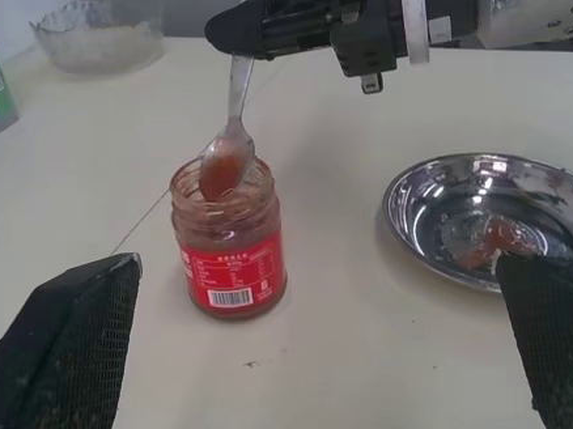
**Question:** Tell me the distance from the camera to the spoon at (232, 131).
**Answer:** It's about 25.6 centimetres away.

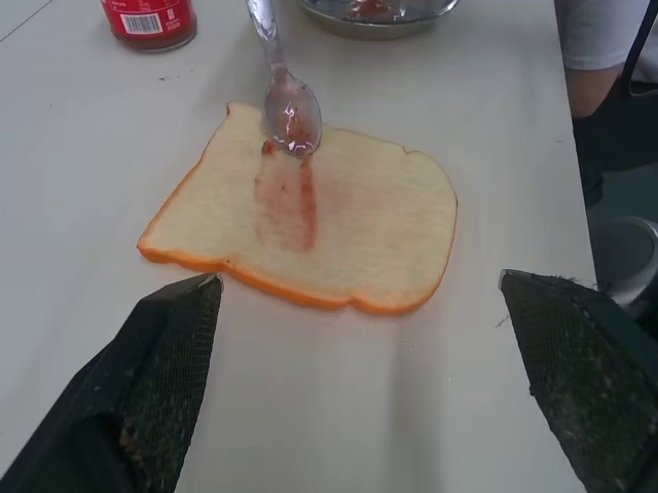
**Question:** Tell me the distance from the camera to pixel (434, 139).
**Answer:** It's about 24.2 centimetres away.

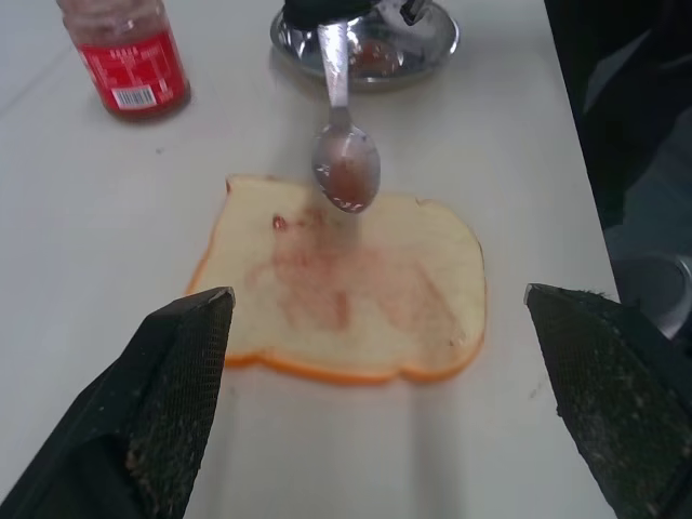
**Question:** Tell me the distance from the camera to pixel (310, 366).
**Answer:** It's about 17.7 centimetres away.

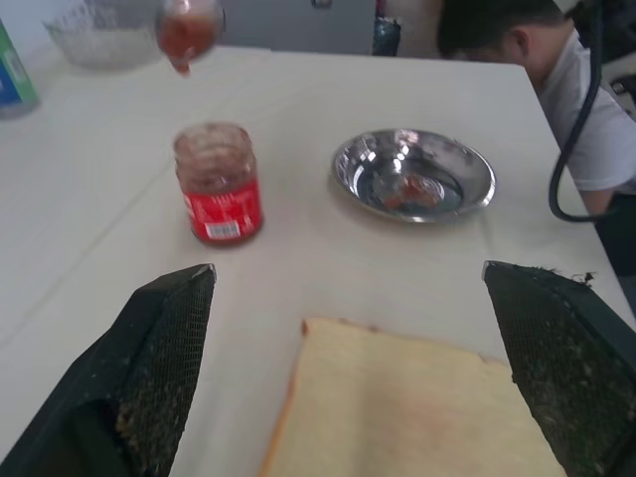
**Question:** Tell me the distance from the camera to the little bowl at (437, 188).
**Answer:** It's about 35.3 centimetres away.

